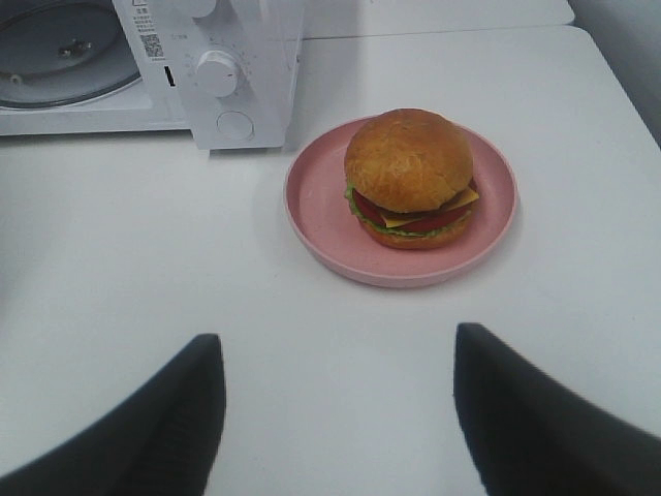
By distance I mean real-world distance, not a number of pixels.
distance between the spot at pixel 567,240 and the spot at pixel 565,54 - 31cm
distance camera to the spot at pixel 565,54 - 64cm
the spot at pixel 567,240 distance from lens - 45cm
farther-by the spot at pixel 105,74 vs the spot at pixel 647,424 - 22cm
